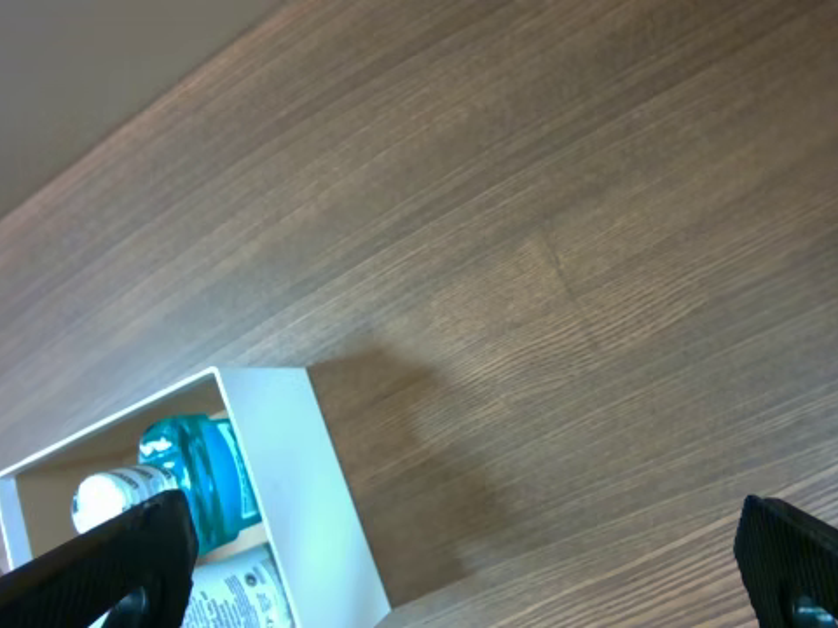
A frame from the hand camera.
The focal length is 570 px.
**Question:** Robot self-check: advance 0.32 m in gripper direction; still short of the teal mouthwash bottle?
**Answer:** no

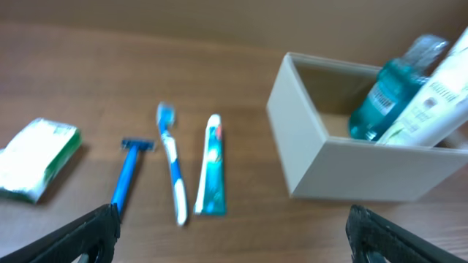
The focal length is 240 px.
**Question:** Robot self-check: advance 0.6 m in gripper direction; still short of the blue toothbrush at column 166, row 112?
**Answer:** no

